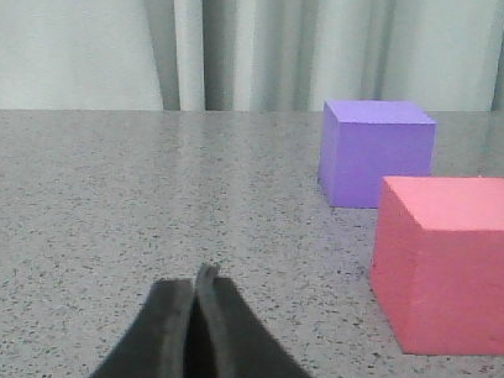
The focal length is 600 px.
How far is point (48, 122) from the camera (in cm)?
59.5
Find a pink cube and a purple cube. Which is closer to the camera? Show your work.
Pink cube: pixel (471, 255), depth ~ 24.2 cm
Purple cube: pixel (372, 138), depth ~ 38.8 cm
Depths: 24.2 < 38.8
Closer to the camera: pink cube
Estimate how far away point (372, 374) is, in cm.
24.8
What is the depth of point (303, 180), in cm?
45.3
